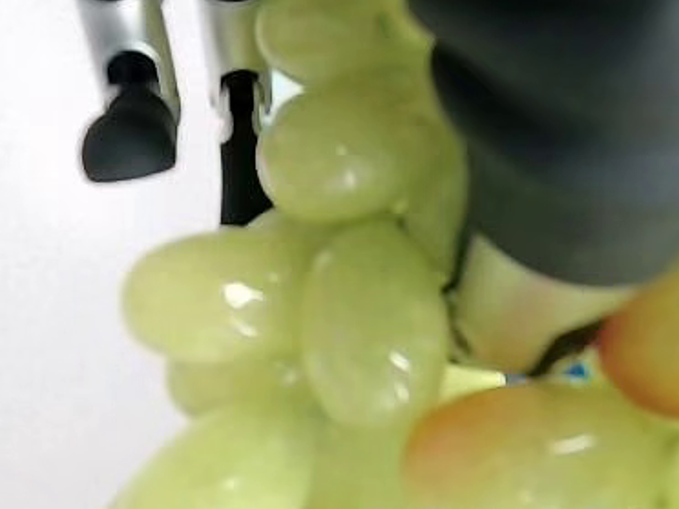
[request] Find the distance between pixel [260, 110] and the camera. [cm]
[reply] The depth is 15.6 cm.
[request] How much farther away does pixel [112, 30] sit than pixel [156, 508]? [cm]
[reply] 5.1 cm.
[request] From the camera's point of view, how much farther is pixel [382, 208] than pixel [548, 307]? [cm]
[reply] Approximately 2.0 cm.
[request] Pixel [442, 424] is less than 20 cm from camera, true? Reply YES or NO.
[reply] YES.
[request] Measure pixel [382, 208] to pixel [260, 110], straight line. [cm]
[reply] I get 7.8 cm.
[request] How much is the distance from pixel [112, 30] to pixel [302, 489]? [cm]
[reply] Just about 10.8 cm.
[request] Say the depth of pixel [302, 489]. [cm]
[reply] Depth: 8.6 cm.
